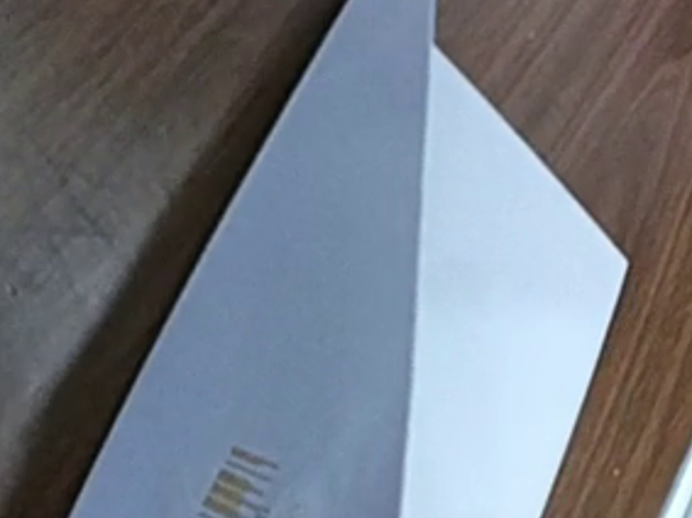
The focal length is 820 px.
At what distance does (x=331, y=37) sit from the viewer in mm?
153

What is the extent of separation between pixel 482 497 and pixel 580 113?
102mm

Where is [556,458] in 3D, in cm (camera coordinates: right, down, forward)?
(5.3, 5.1, 20.1)

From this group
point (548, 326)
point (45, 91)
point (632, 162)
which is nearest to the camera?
point (45, 91)

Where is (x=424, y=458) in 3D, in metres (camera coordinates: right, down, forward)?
(0.016, 0.043, 0.172)

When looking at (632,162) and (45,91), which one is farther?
(632,162)

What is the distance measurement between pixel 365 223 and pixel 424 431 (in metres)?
0.066

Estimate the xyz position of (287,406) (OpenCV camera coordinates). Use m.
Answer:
(-0.008, 0.020, 0.112)

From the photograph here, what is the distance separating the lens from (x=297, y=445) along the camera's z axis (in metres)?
0.107

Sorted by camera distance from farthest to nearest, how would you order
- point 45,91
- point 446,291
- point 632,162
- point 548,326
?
1. point 632,162
2. point 548,326
3. point 446,291
4. point 45,91

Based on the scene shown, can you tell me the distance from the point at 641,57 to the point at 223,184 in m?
0.148

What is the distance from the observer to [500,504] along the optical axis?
7.37 inches

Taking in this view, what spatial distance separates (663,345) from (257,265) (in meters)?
0.155

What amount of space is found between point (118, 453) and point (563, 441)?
0.399 feet

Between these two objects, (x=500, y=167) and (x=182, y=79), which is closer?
(x=182, y=79)

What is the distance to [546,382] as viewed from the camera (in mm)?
198

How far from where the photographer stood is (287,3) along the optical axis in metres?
0.151

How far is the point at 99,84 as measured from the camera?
128 millimetres

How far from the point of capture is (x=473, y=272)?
182 mm

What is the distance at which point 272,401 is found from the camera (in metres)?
0.114

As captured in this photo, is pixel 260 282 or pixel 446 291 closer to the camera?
pixel 260 282

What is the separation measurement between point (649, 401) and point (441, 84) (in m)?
0.120

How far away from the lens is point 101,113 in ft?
0.421
